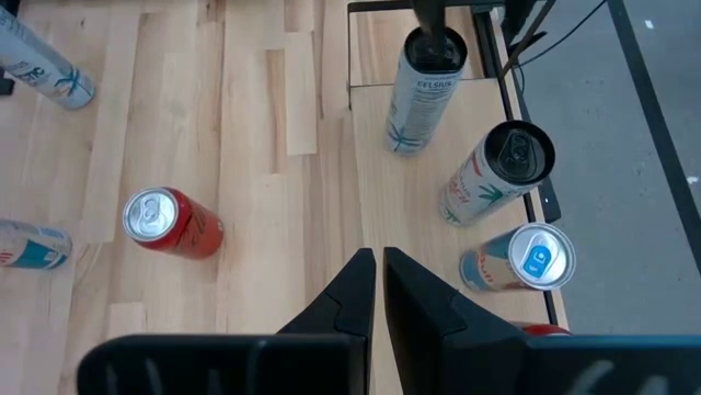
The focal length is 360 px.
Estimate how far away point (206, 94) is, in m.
0.523
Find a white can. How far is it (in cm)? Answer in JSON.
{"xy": [429, 75], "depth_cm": 29.2}
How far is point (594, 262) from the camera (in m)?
1.260
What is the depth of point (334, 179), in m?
0.485
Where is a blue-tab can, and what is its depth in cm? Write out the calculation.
Pixel: (524, 259)
Edge pixels: (517, 228), (517, 289)
Span in pixels = 289 - 228 = 61 px
Real span ≈ 4.9 cm
Depth = focal length · real span / span in pixels = 360 · 4.9 / 61 = 28.9 cm
